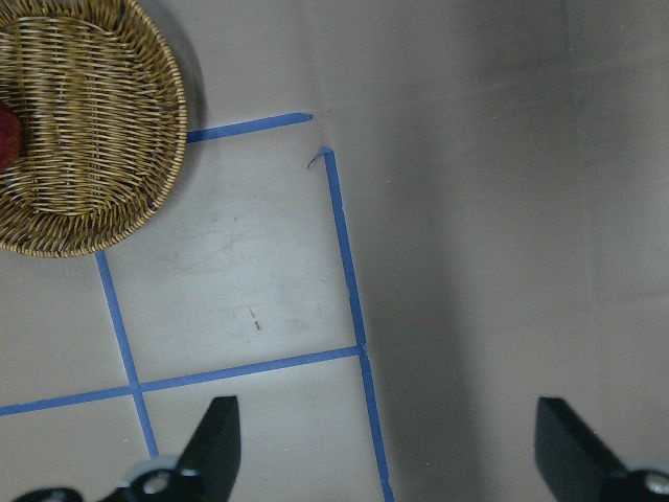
Q1. Where along the depth axis is the basket seen at (95, 137), counting from the camera? Answer in m.
A1. 0.450 m

Q2. Where along the depth axis is the spot at pixel (301, 459), counting from the camera? Answer in m.
A2. 0.530 m

Q3. How much deeper does the spot at pixel (485, 424) sit in the image than the spot at pixel (223, 402)? Answer in m.
A3. 0.385 m

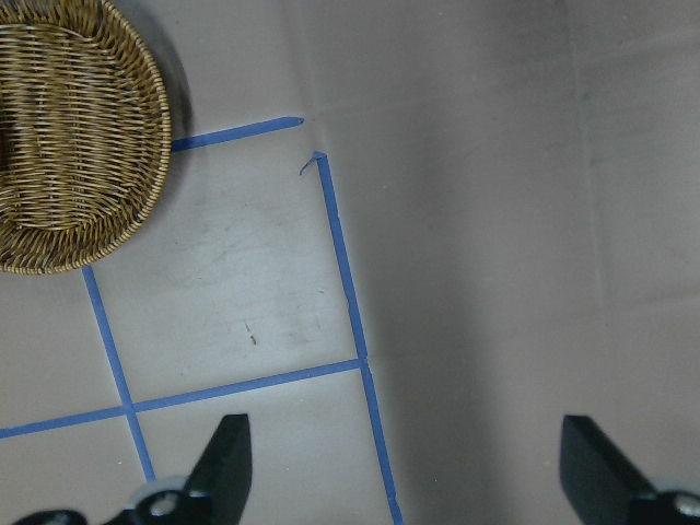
Q4. Where along the depth axis is the basket seen at (66, 143), counting from the camera? Answer in m.
A4. 0.450 m

Q5. Where along the depth axis is the spot at pixel (563, 144), counting from the camera? Answer in m.
A5. 0.462 m

